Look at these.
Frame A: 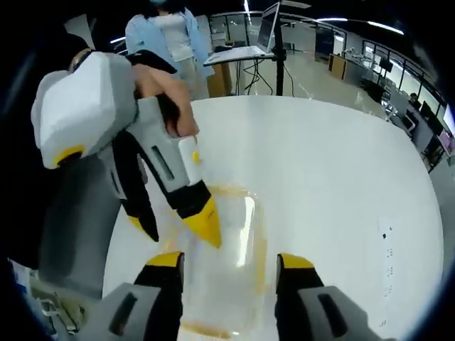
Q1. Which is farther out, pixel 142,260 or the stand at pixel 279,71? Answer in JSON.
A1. {"value": "stand at pixel 279,71"}

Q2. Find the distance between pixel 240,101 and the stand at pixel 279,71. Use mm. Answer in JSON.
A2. {"value_mm": 375}

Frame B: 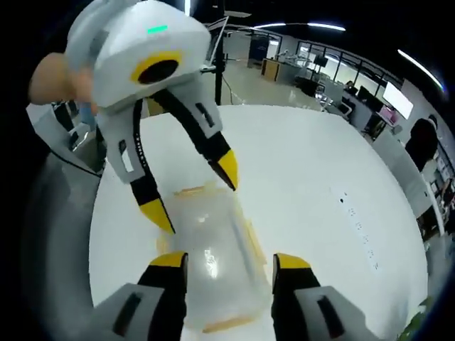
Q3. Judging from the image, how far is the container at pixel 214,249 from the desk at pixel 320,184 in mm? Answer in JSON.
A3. {"value_mm": 293}

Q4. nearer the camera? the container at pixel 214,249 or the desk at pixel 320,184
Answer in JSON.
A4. {"value": "container"}

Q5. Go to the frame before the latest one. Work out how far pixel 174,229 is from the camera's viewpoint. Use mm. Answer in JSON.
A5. {"value_mm": 246}

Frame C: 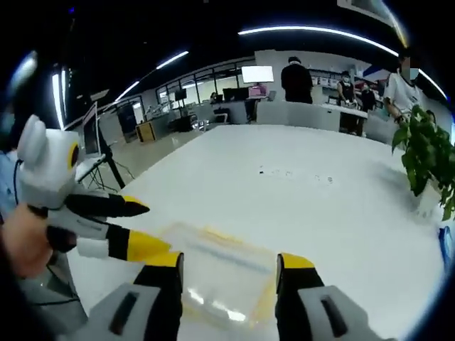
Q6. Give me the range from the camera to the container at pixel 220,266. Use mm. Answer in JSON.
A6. {"value_mm": 223}

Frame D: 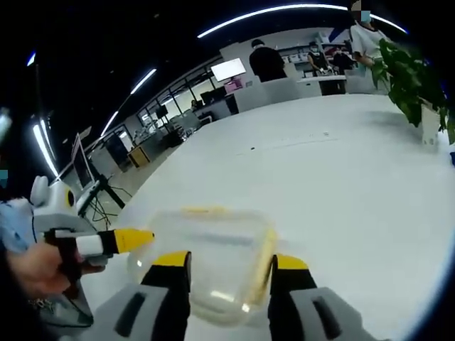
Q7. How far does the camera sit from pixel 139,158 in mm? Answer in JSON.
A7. {"value_mm": 4504}

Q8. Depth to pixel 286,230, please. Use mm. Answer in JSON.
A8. {"value_mm": 187}

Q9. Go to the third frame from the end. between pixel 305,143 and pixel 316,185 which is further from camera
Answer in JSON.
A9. {"value": "pixel 305,143"}

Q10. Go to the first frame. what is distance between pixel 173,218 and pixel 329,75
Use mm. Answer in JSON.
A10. {"value_mm": 5078}

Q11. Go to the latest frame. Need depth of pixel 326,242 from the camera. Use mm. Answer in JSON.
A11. {"value_mm": 146}

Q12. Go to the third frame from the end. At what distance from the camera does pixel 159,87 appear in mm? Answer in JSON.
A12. {"value_mm": 83}

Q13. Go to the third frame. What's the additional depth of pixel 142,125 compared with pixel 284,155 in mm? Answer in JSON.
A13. {"value_mm": 3759}

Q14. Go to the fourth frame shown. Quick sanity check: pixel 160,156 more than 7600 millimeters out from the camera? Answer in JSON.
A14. {"value": false}

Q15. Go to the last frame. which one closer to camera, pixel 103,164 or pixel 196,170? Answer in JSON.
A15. {"value": "pixel 196,170"}

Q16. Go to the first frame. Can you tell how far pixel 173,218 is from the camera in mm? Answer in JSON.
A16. {"value_mm": 258}

